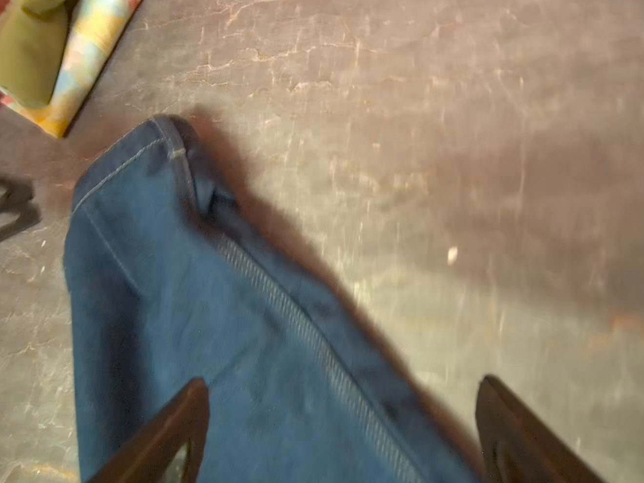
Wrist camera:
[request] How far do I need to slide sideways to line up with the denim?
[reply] 110 millimeters left
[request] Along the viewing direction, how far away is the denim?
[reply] 246 millimeters
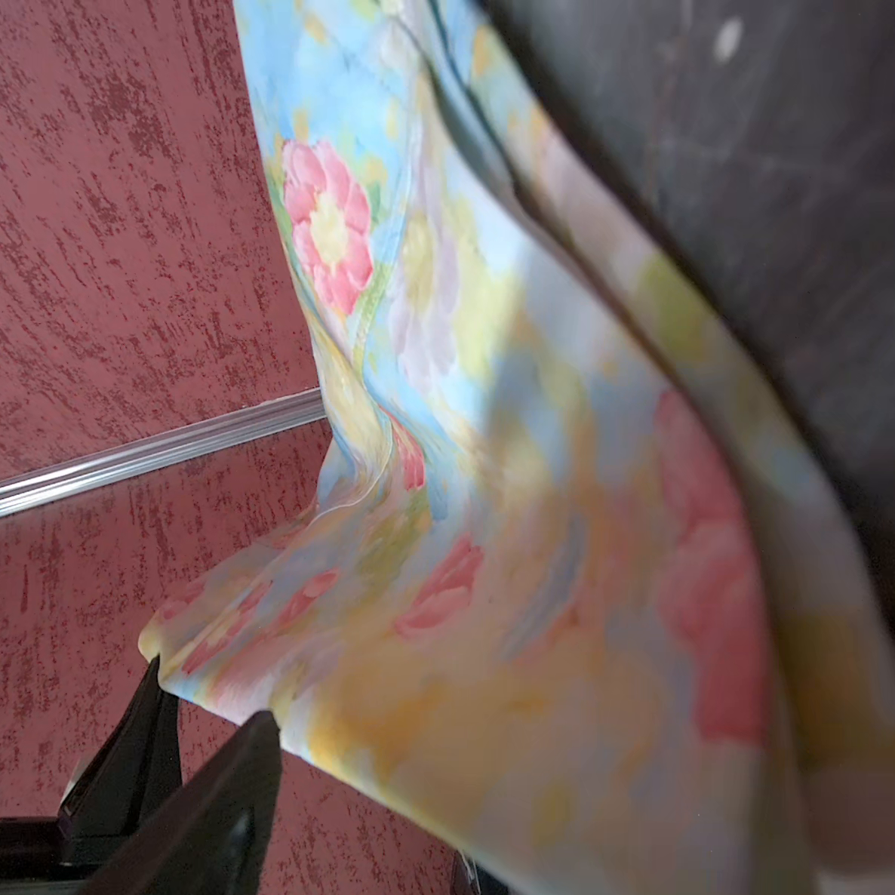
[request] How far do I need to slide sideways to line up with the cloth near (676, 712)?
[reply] 26 millimeters right
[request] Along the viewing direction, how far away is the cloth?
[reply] 67 millimeters
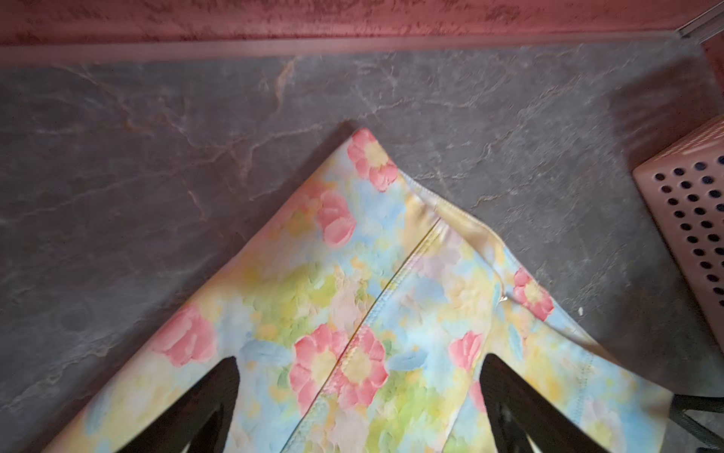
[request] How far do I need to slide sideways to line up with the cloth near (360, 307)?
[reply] 1 millimeter right
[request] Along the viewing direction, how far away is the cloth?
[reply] 176 millimeters
